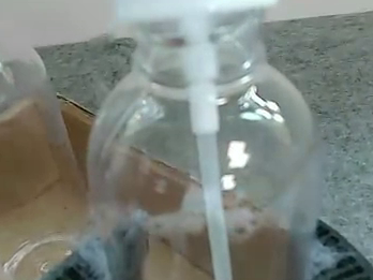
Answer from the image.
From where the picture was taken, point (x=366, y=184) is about 20 cm away.
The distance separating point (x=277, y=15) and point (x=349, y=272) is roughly 24 cm.
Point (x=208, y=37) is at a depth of 8 cm.
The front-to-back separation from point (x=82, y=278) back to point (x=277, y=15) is 21 cm.
